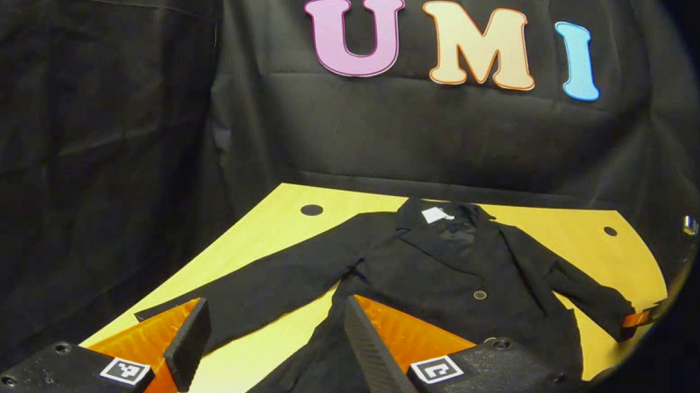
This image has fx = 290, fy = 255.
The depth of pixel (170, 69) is 0.56 m.
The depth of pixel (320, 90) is 0.81 m.
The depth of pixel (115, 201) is 0.47 m.
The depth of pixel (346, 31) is 0.71 m.
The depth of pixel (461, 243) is 0.51 m.
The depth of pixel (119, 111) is 0.43 m.
